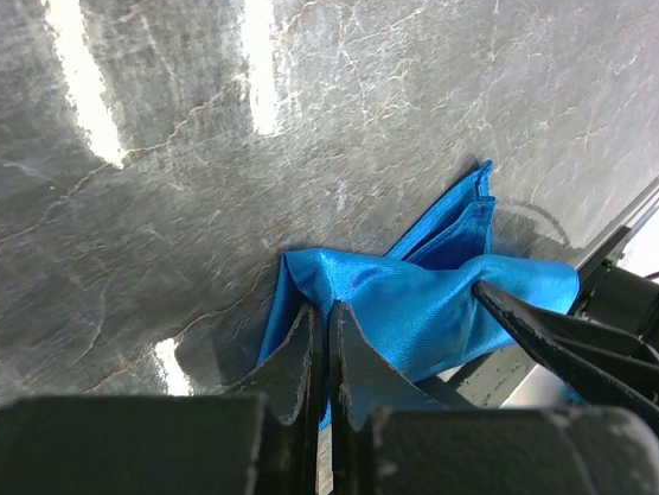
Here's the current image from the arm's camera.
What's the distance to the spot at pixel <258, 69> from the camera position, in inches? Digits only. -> 4.2
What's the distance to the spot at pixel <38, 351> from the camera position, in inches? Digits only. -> 3.9
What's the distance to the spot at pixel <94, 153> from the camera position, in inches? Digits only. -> 3.5
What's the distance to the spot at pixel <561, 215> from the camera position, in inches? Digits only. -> 13.2
